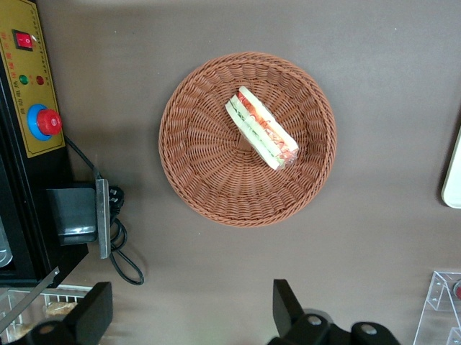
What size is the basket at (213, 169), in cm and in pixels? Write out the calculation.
Physical size ≈ 28.9 cm
Edge pixels: (159, 139), (335, 139)
Size in pixels = 335 − 159 = 176 px
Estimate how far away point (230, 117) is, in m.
0.483
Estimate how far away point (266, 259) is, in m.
0.590
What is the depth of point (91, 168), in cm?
54.1
